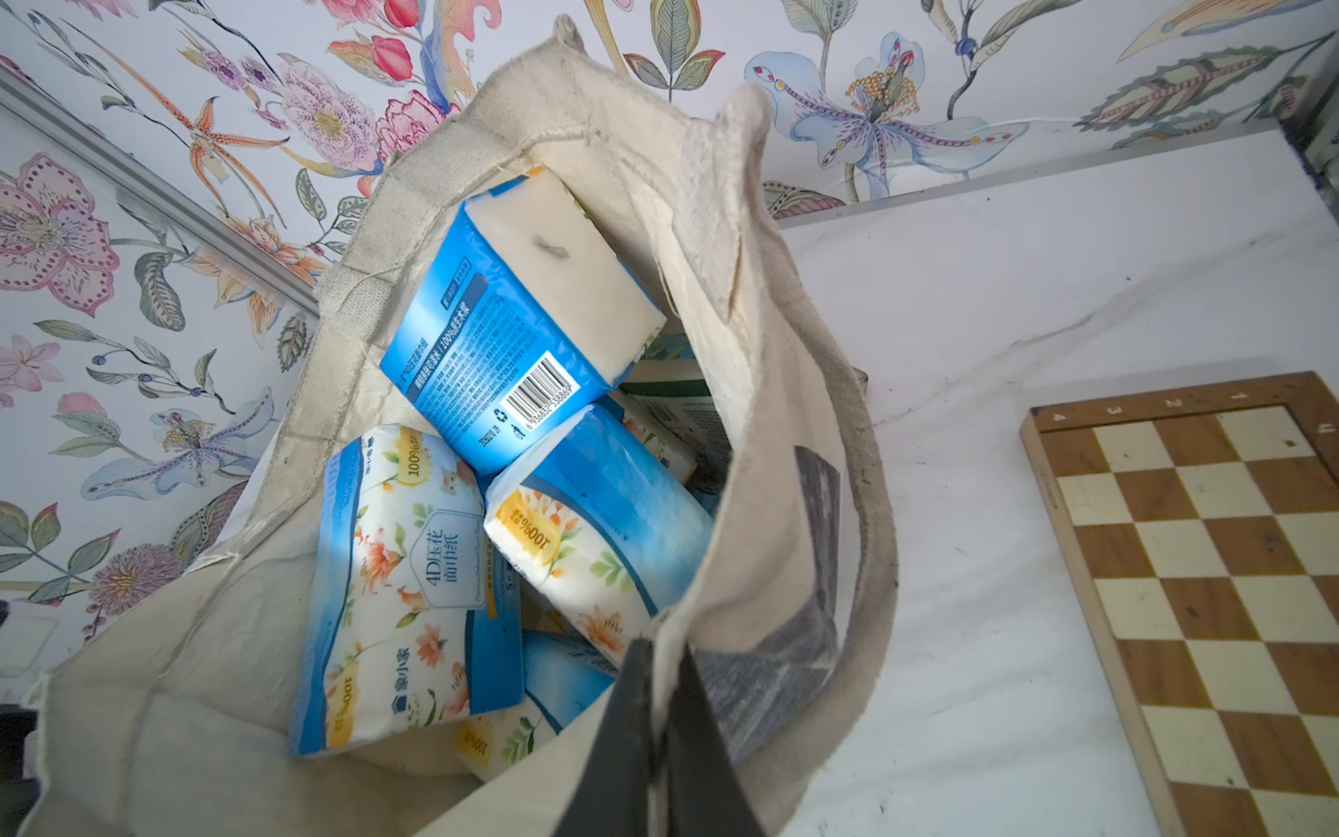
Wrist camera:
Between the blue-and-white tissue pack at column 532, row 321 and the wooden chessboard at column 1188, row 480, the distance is 34 cm.
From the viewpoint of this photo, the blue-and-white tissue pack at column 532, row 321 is 19 cm away.
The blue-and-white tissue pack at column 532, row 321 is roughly 8 cm across.
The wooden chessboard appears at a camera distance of 24 cm.
